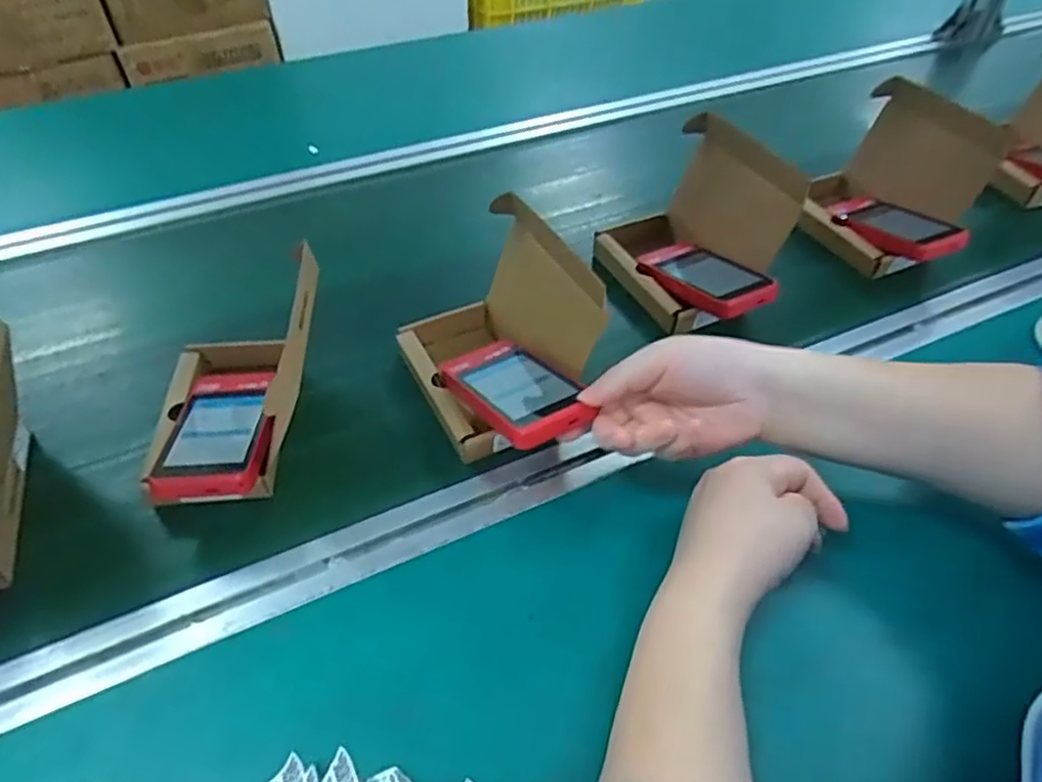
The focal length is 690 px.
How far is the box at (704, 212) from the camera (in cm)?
59.2
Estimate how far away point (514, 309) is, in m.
0.455
